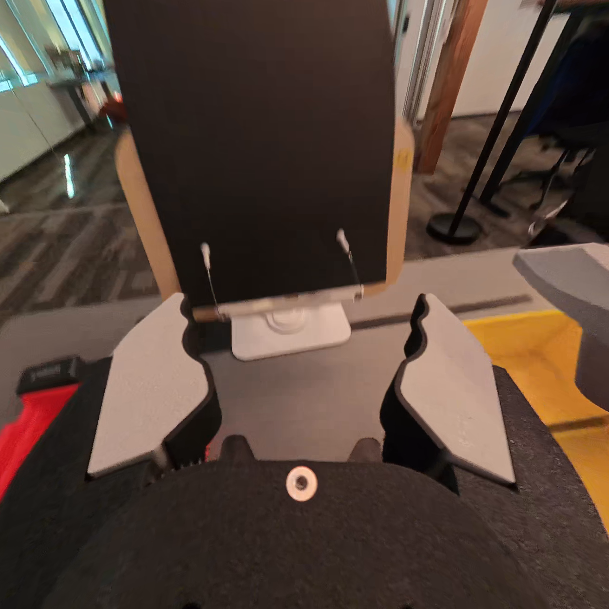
Question: What distance separates the spot at pixel column 321, row 18 from the camera in centimeters? Just the number.
Answer: 27.2

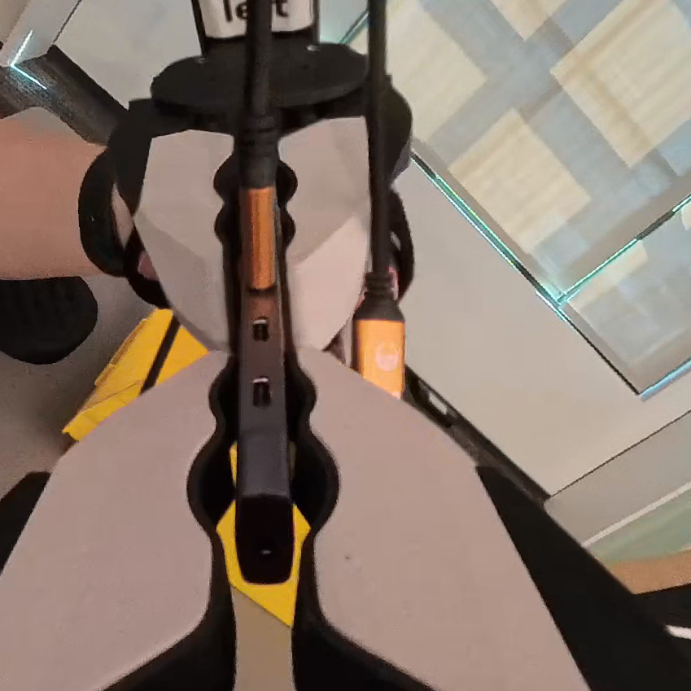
Question: What distance separates the spot at pixel column 185, row 116 from the camera in centimeters? Just the number.
Answer: 21.0

